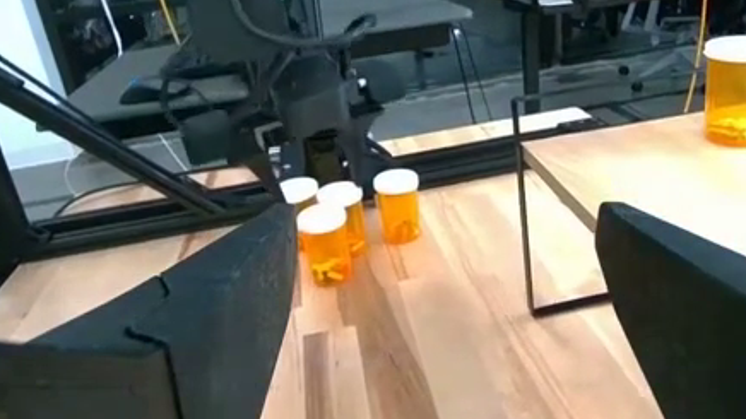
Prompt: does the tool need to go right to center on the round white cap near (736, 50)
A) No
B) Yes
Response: B

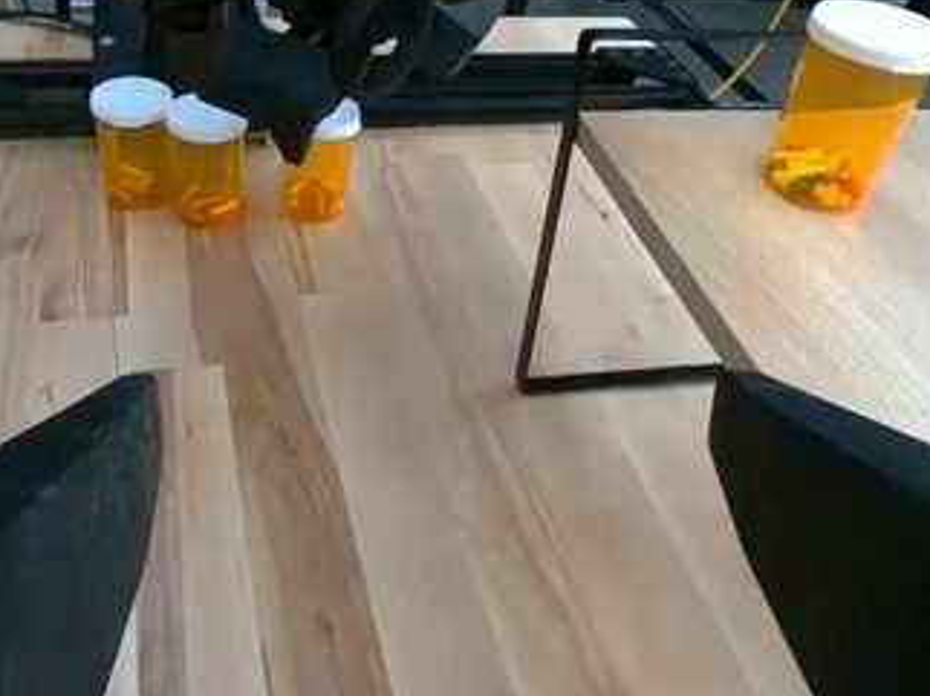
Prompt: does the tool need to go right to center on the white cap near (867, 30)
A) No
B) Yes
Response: B

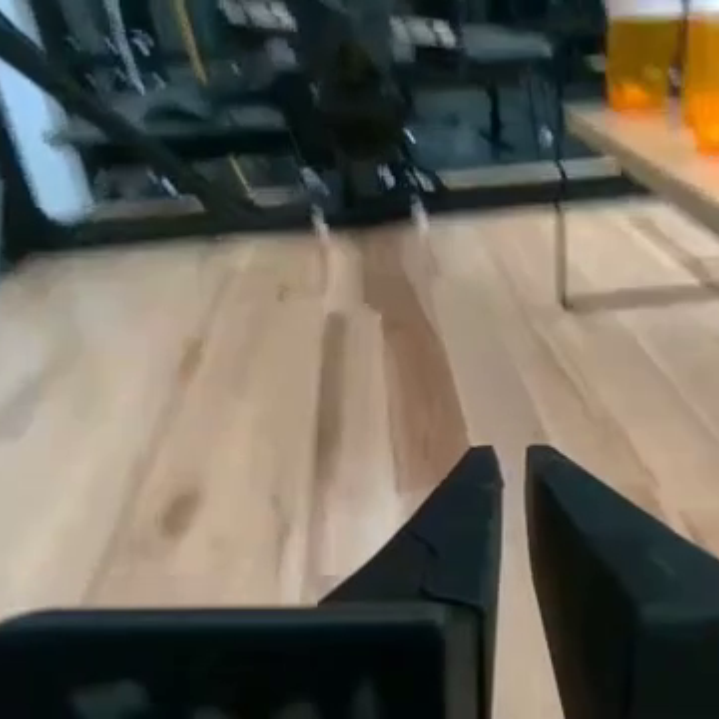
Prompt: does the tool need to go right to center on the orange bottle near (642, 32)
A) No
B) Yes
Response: B

